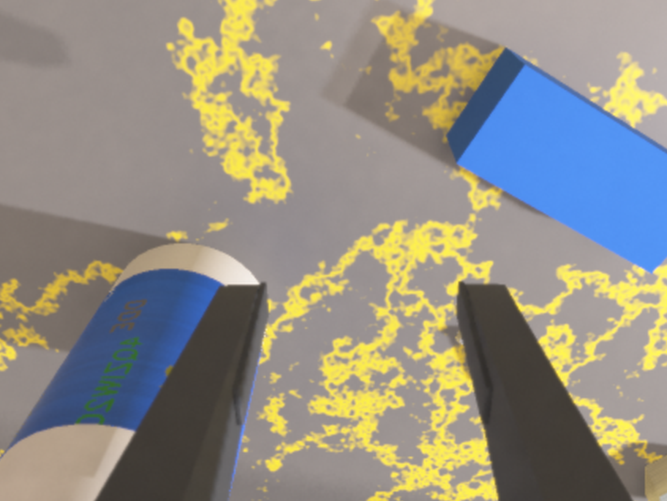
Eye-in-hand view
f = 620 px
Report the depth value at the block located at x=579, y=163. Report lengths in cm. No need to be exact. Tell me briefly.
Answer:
Maybe 15 centimetres.
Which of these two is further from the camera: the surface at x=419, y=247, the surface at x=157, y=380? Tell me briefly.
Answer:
That's the surface at x=419, y=247.
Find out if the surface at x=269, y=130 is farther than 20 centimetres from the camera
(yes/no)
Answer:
No.
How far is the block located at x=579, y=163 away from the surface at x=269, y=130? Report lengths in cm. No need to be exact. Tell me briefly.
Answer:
Somewhere around 8 centimetres.
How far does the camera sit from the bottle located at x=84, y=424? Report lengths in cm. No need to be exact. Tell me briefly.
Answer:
About 13 centimetres from the camera.
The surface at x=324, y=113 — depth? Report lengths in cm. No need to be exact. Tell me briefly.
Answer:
About 17 centimetres.
